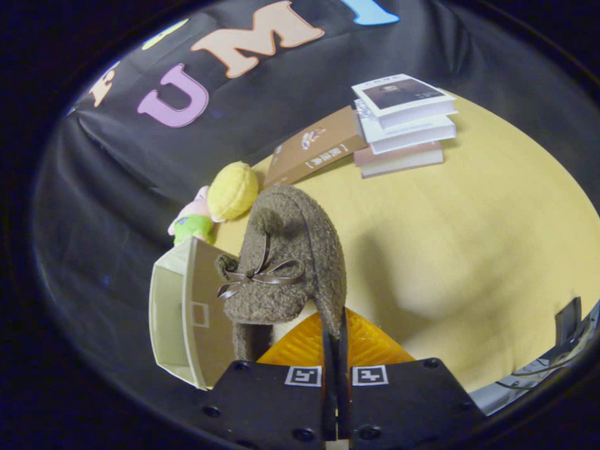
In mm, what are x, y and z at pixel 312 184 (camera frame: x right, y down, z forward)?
(27, -105, 456)

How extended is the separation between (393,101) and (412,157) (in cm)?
14.4

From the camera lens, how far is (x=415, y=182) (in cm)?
31.2

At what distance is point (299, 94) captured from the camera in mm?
607

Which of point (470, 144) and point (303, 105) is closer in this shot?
point (470, 144)

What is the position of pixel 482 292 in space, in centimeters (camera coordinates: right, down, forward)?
(23.0, 10.0, 17.1)

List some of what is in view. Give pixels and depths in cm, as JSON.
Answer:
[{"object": "fuzzy brown bow-tied shoe", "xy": [289, 262], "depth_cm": 13.3}, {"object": "open cream storage box", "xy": [173, 312], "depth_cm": 35.6}]

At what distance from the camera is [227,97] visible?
599 millimetres

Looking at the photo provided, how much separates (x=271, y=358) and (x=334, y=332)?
0.140 ft

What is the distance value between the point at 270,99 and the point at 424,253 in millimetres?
755

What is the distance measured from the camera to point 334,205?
1.283 feet

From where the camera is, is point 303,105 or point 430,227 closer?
point 430,227

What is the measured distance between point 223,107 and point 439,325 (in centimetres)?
94.5

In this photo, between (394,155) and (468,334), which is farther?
(394,155)

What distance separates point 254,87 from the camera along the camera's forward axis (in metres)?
0.572

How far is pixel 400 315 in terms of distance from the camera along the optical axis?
22.8 centimetres

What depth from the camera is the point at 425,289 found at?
225mm

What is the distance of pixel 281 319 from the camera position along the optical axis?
0.356 ft
